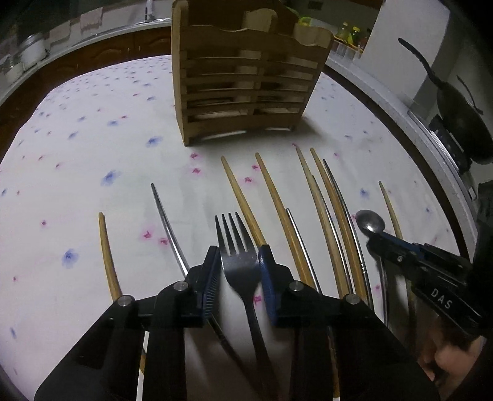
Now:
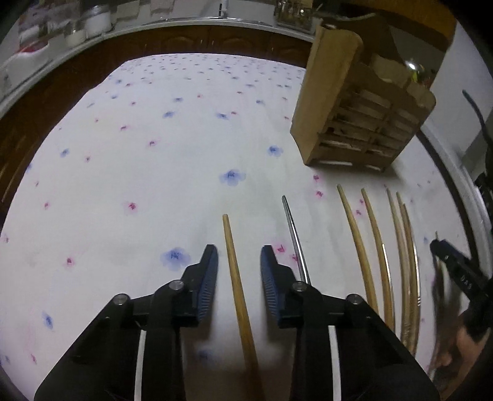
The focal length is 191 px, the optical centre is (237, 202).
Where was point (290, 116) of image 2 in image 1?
hidden
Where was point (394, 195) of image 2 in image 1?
[307, 151]
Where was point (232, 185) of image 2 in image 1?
[109, 185]
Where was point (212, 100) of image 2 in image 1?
[109, 110]
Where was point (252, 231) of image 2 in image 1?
[123, 223]
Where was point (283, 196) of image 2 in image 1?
[152, 183]
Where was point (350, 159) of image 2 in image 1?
[241, 126]
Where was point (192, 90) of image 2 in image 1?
[94, 106]
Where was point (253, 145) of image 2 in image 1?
[134, 142]
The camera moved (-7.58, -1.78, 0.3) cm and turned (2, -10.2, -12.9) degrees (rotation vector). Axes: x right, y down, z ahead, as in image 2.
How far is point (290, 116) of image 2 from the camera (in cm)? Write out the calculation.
Match in image 1: hidden, so can't triangulate
Depth by eye ≈ 22.9 cm
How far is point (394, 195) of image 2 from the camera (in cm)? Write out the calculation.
Match in image 1: (307, 151)
Lens distortion: too large to triangulate
Depth by eye ≈ 18.3 cm
